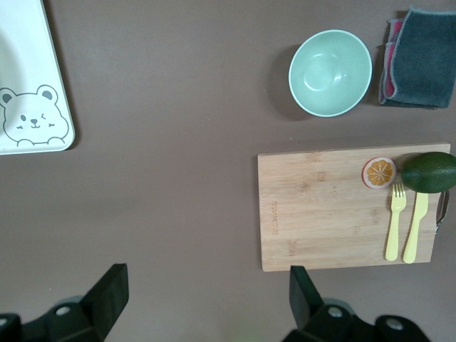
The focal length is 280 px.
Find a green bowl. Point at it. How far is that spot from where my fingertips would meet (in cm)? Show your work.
Where the fingertips would meet: pixel (211, 272), depth ≈ 16.4 cm
Green bowl: pixel (330, 72), depth ≈ 43.7 cm
Forward = object depth − fingertip depth = 43.7 − 16.4 = 27.3 cm
Right of the fingertips ≈ 17.1 cm
Down from the fingertips ≈ -21.9 cm
Distance = √(forward² + right² + down²) = √(27.3² + 17.1² + (-21.9)²) = 39.0 cm
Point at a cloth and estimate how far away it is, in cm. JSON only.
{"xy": [420, 57], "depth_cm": 42.3}
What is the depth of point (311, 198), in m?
0.499
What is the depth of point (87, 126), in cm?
48.3
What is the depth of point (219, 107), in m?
0.469
